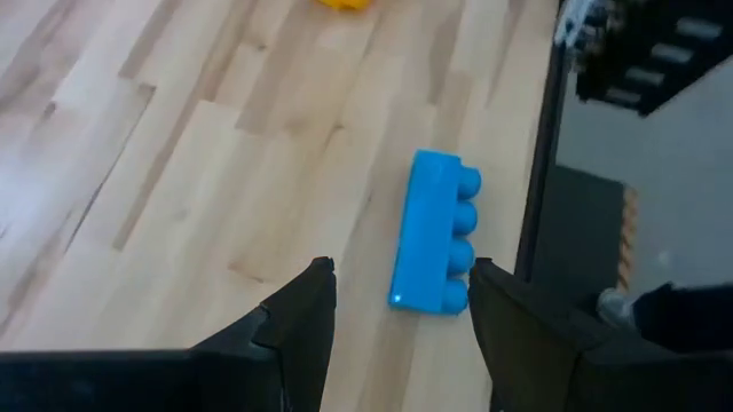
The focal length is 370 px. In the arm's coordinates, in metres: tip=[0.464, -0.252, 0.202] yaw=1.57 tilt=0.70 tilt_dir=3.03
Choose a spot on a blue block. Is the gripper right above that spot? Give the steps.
Blue block: pixel (439, 216)
Going straight down, the gripper lands at: (360, 317)
Offset right in the picture ≈ 0.059 m
Offset up in the picture ≈ 0.075 m
Picture right, in the arm's axes = (cos(yaw), sin(yaw)) = (cos(1.57), sin(1.57)) = (0.001, 1.000)
Picture up, in the arm's axes = (-sin(yaw), cos(yaw)) = (-1.000, 0.001)
Move = offset right · picture right + offset up · picture up = 0.059 · (0.001, 1.000) + 0.075 · (-1.000, 0.001) = (-0.075, 0.059) m
Target = tip + move = (0.464, -0.252) + (-0.075, 0.059) = (0.389, -0.193) m
Length of the move = √((-0.075)² + 0.059²) = 0.095 m
Lined up (within 0.02 m)? 0.095 ≥ 0.02, so no
